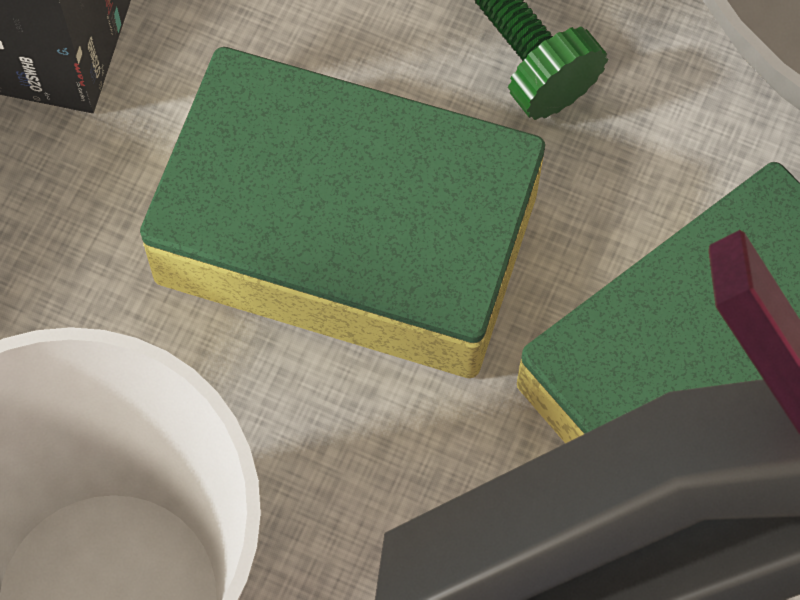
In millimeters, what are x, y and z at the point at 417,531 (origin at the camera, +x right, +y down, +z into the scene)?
(3, 38, 300)

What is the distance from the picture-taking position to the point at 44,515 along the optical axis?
481 mm

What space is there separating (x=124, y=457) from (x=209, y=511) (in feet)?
0.090

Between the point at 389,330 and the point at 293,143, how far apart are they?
57 mm

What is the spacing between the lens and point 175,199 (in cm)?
48.7

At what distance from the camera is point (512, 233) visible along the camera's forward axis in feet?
1.586

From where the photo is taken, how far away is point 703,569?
0.916 ft

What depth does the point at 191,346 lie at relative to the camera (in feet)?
1.659

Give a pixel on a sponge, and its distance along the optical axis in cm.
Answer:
(344, 210), 48.6 cm

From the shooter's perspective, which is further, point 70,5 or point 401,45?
point 401,45

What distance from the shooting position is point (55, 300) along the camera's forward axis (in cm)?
51.1

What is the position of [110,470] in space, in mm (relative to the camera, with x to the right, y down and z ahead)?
(-75, 44, 472)

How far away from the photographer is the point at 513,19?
52.6cm

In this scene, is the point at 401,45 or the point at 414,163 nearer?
the point at 414,163

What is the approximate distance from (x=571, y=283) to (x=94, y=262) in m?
0.135

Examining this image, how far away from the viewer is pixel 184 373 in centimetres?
41.5

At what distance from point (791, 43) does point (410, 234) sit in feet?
0.444

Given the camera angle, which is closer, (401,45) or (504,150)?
(504,150)
